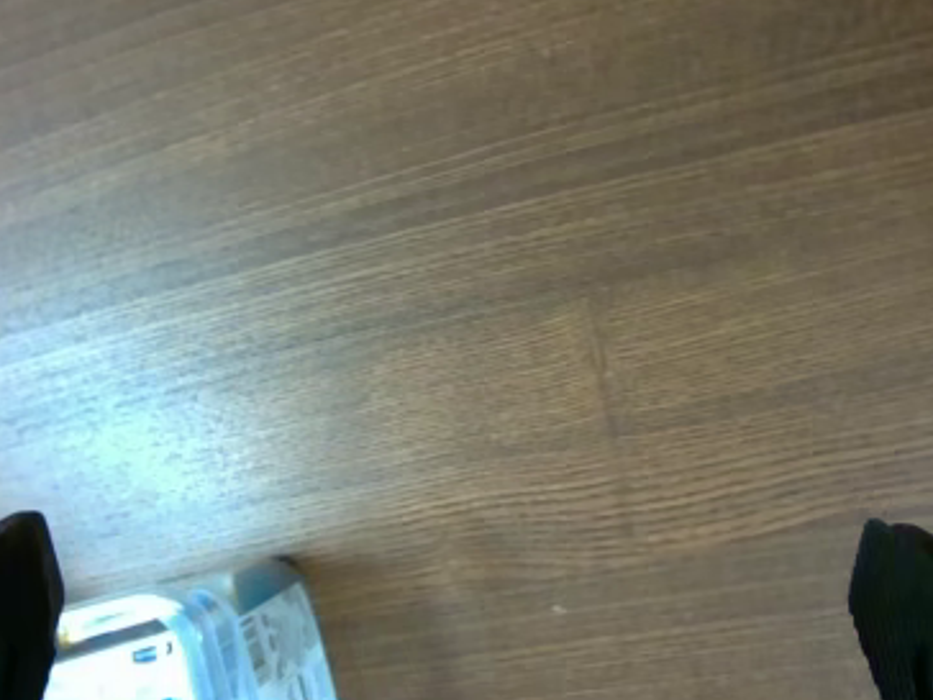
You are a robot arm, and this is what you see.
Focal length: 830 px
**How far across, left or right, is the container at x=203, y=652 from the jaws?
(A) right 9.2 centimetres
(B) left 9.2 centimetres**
B

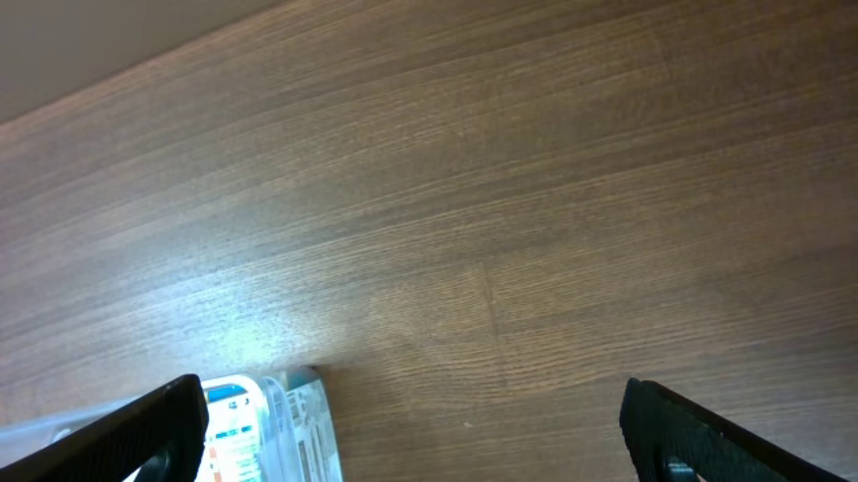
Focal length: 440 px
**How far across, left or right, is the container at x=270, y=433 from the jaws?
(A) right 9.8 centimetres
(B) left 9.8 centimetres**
B

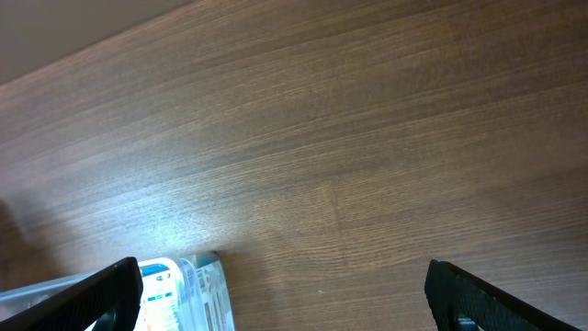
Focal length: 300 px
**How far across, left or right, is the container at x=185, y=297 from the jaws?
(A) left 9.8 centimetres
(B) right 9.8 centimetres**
A

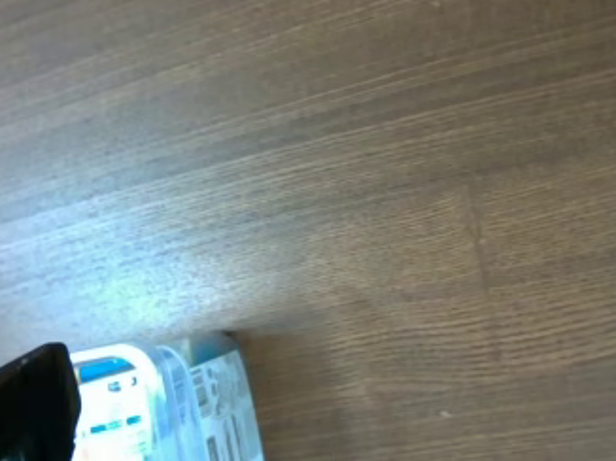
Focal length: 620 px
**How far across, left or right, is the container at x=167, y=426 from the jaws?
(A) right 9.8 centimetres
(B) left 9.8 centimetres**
B

